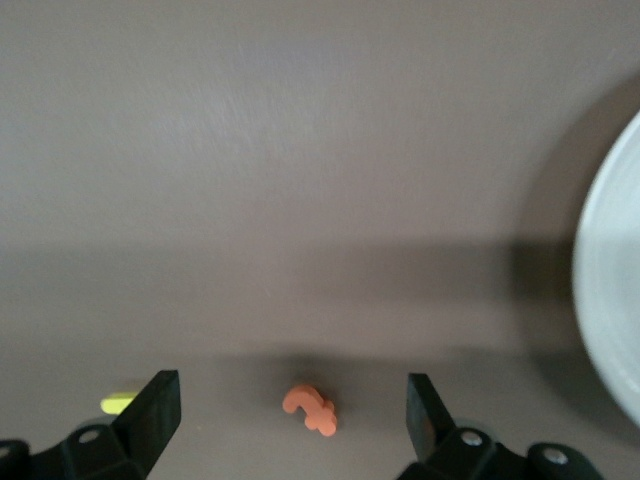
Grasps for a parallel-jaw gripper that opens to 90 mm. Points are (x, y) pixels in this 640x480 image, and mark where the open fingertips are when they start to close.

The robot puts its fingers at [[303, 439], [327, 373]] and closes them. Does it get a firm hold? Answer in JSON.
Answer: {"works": true}

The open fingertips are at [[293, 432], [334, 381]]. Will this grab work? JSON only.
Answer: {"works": true}

